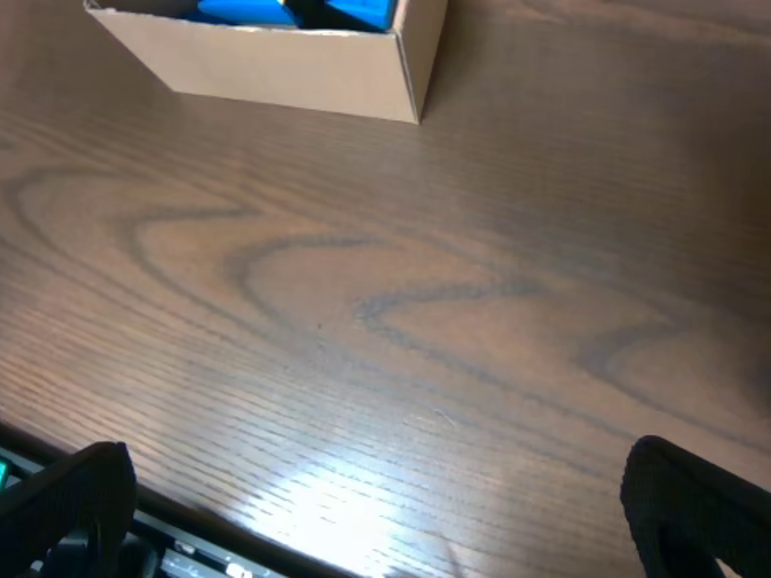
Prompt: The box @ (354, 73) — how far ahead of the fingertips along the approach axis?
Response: 25.3 cm

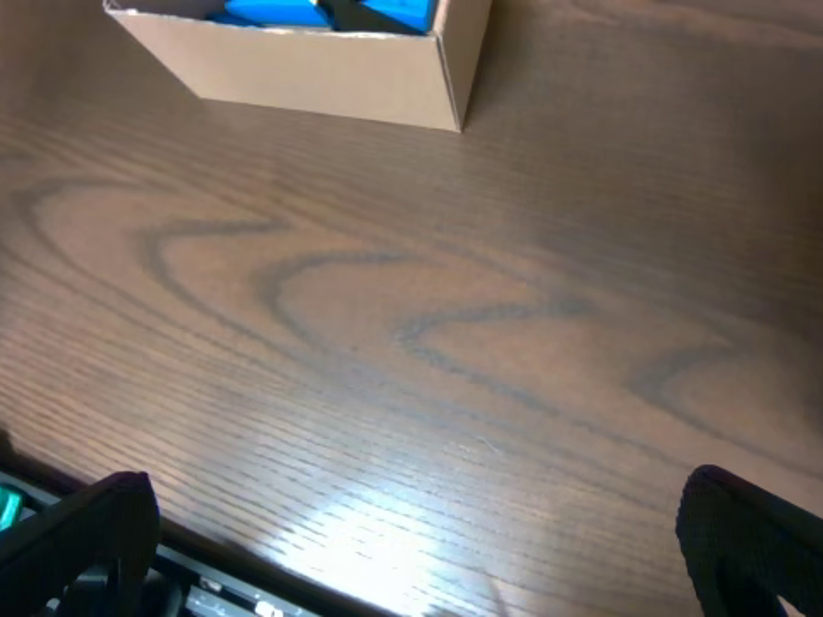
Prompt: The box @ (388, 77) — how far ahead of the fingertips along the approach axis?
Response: 25.4 cm

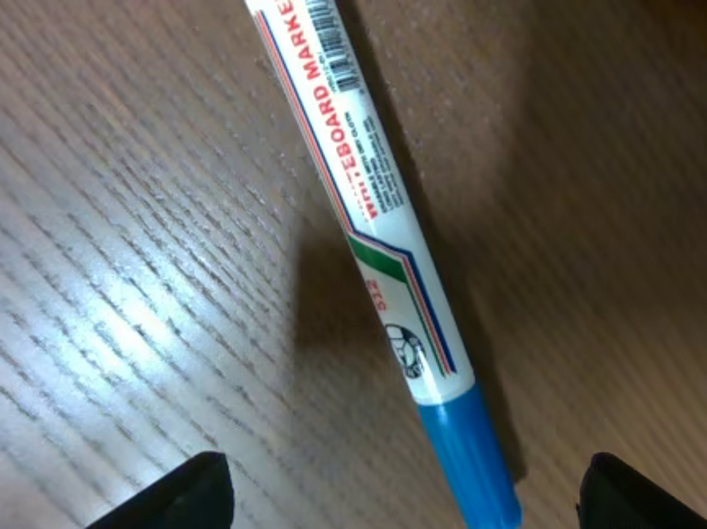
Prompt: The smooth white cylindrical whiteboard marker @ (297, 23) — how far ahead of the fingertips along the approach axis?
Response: 3.7 cm

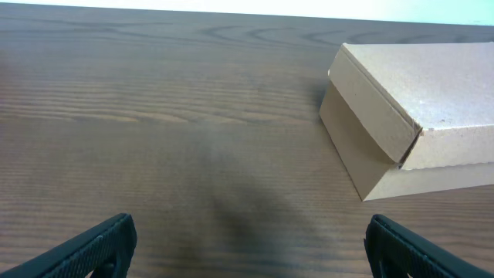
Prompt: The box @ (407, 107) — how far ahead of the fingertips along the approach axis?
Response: 11.4 cm

